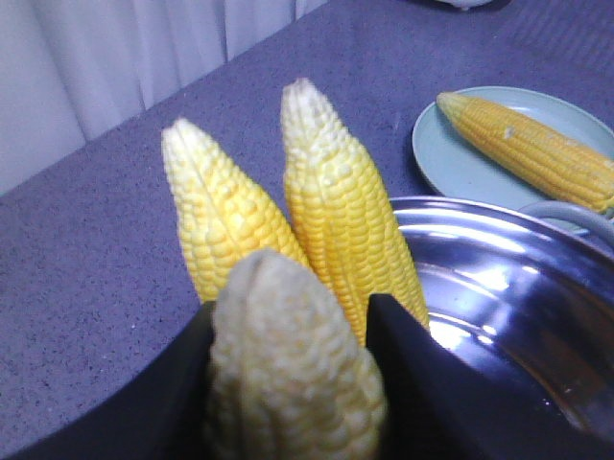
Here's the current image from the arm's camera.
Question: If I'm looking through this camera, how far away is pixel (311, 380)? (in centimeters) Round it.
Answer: Roughly 8 cm.

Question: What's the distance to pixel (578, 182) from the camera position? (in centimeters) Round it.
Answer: Roughly 40 cm.

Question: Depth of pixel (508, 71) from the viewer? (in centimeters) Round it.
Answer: The camera is 58 cm from pixel (508, 71).

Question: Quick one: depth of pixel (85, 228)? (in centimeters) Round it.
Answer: Its depth is about 42 cm.

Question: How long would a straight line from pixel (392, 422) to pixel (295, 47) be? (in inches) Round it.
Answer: approx 23 in

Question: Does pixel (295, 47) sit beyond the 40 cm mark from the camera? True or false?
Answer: true

